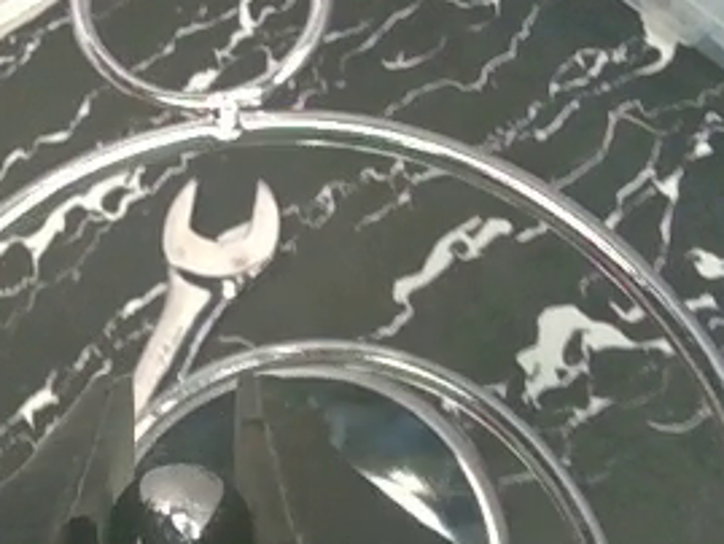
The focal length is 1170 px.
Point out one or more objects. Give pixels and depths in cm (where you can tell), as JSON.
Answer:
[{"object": "chrome wine glass rack", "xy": [324, 130]}, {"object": "black knob", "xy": [181, 529], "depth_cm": 11.2}]

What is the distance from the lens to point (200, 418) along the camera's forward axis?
433mm

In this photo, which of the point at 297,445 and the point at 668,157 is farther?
the point at 668,157

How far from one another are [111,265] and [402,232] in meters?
0.116

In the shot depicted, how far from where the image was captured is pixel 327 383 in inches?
17.20

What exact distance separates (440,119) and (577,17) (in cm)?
7.1

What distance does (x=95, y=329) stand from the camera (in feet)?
1.484

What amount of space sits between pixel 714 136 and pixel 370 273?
5.52 inches

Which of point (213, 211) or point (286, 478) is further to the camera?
point (213, 211)

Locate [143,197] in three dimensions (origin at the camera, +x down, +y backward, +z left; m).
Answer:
(-0.030, -0.471, 0.090)

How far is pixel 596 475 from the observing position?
418 millimetres

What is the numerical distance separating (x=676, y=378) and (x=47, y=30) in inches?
11.80

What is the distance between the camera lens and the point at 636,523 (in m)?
0.411

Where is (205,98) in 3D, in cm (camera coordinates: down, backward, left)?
(-7.3, -48.7, 6.7)

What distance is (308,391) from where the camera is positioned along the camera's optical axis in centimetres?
43.7

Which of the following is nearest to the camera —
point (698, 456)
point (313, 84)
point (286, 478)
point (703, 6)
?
point (286, 478)

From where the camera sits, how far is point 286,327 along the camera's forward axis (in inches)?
17.56

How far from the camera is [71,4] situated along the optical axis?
1.678 feet
